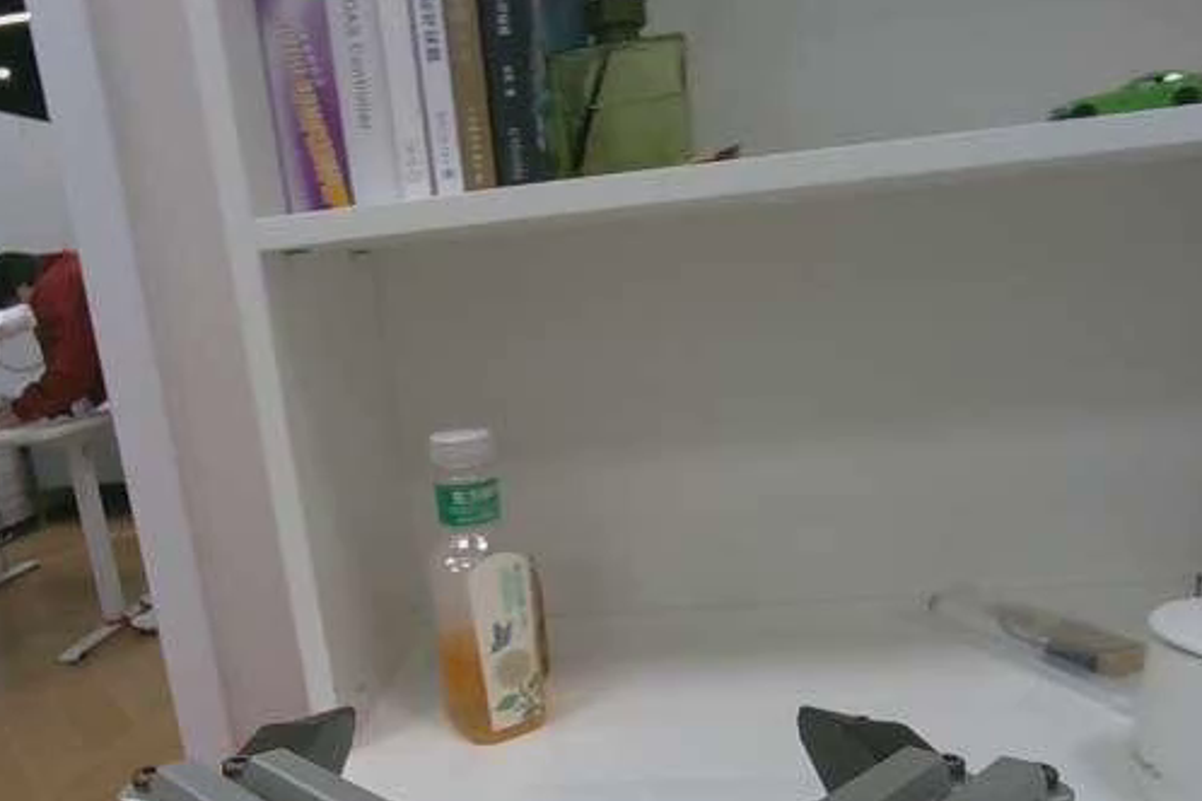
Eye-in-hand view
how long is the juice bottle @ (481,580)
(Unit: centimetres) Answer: About 20.5 centimetres
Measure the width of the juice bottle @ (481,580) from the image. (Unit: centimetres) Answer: About 6.9 centimetres
